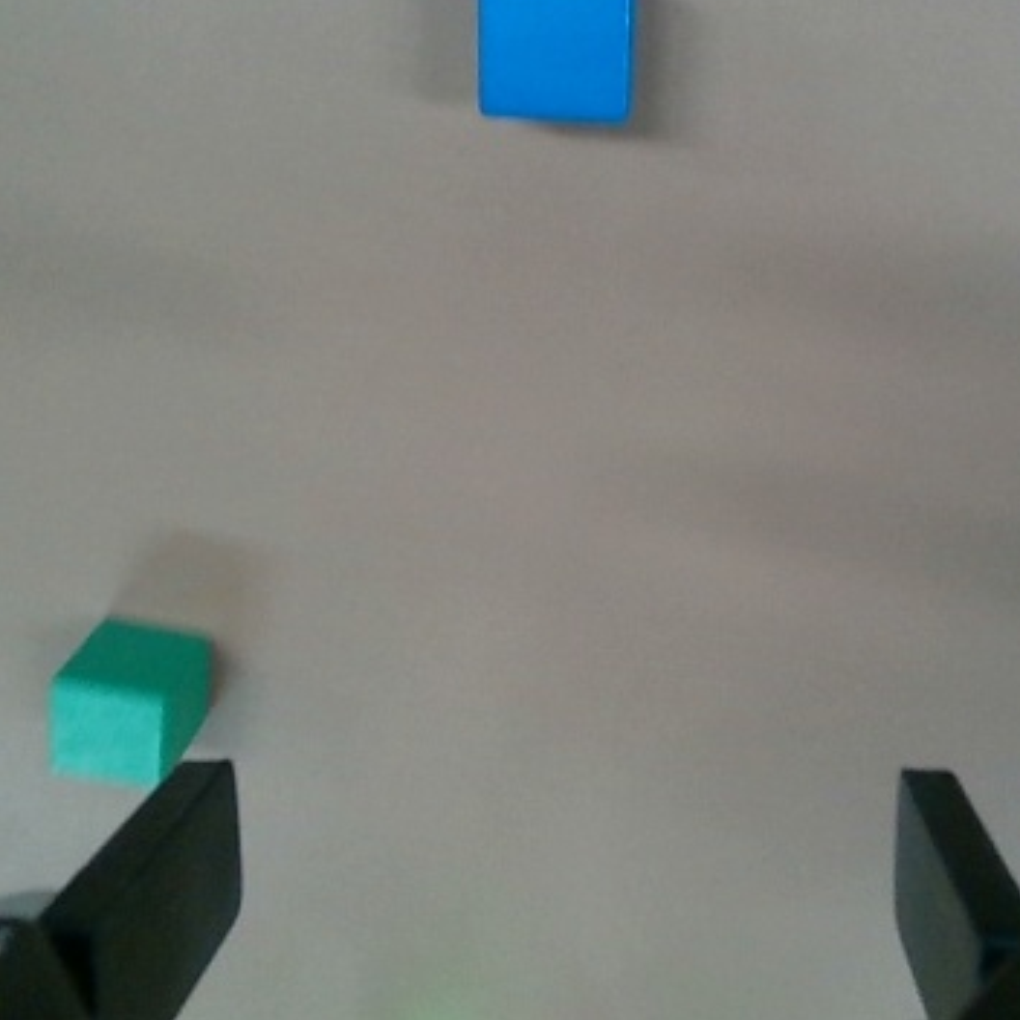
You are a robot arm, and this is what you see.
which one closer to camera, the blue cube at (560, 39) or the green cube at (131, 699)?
I'd say the blue cube.

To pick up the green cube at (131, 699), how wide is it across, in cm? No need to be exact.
roughly 6 centimetres

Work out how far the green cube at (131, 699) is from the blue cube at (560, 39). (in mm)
About 328 millimetres.

